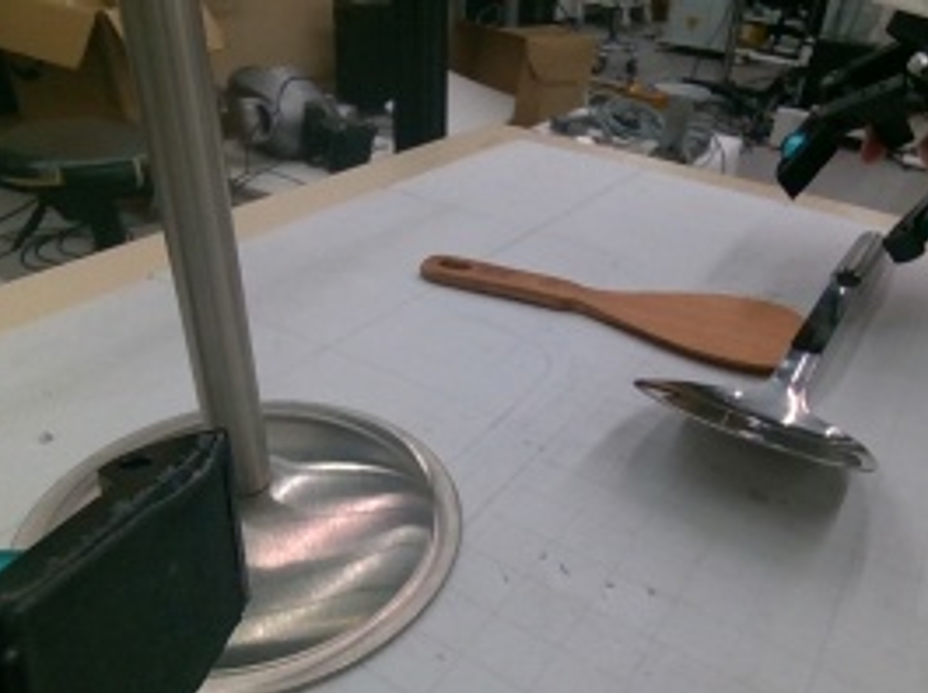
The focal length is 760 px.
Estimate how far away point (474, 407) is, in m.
0.340
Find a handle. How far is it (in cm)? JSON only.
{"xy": [474, 274], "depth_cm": 43.4}
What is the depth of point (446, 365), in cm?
36.8
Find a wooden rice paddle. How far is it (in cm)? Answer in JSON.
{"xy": [733, 330], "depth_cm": 40.6}
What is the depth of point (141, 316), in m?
0.382
